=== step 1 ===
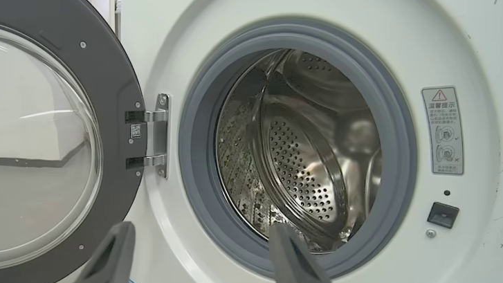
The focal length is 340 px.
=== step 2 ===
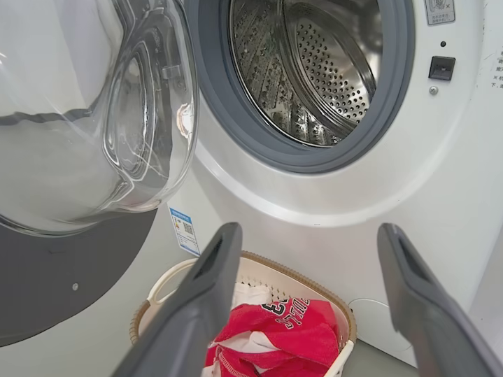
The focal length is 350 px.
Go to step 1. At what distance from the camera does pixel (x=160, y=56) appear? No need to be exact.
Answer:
58 centimetres.
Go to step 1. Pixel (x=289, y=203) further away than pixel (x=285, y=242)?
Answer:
Yes.
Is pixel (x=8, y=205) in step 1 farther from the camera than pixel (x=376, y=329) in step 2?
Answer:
No.
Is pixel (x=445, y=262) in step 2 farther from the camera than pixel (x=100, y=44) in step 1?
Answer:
No.
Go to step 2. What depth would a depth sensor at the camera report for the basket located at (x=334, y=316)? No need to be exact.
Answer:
51 centimetres.
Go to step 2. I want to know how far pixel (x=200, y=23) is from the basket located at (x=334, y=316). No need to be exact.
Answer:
50 centimetres.
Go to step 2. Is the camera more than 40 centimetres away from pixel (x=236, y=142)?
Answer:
Yes.
